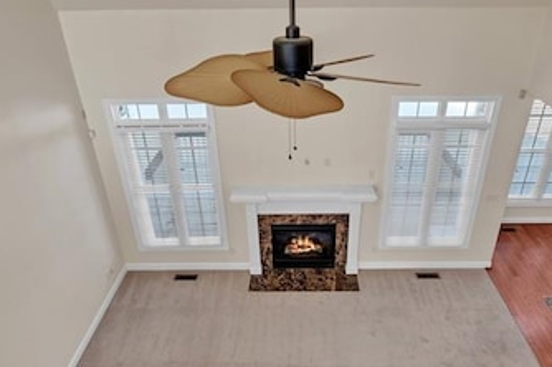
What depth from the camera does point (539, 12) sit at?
160 inches

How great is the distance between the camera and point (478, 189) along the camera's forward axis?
4.94 metres

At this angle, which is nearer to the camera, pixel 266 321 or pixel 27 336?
pixel 27 336

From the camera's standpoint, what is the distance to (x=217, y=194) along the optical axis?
5.18 metres

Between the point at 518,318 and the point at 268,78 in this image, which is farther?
the point at 518,318

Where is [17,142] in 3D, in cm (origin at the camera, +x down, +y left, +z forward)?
(-32, 210, 356)

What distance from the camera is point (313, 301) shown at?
16.4ft

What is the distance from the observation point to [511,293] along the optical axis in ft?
16.4

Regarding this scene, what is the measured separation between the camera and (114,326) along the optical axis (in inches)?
188

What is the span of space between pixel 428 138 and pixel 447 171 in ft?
1.69

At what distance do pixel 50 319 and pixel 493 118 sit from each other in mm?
4979

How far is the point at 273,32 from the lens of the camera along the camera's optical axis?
14.2ft

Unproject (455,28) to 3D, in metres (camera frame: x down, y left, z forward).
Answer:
(-1.55, -1.84, 4.20)

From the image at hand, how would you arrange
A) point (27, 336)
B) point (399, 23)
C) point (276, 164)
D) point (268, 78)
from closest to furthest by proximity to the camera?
1. point (268, 78)
2. point (27, 336)
3. point (399, 23)
4. point (276, 164)

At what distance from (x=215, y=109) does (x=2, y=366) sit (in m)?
3.03

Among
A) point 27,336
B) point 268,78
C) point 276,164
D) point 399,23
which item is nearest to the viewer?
point 268,78

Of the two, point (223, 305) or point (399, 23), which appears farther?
point (223, 305)

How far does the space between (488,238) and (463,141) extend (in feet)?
4.76

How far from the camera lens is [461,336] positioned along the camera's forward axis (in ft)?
14.4

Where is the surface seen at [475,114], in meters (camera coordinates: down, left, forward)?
(-0.77, -2.29, 4.65)

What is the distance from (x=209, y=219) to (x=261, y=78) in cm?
414

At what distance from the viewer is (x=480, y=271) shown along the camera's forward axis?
5.39 metres

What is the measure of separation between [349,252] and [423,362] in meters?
1.65
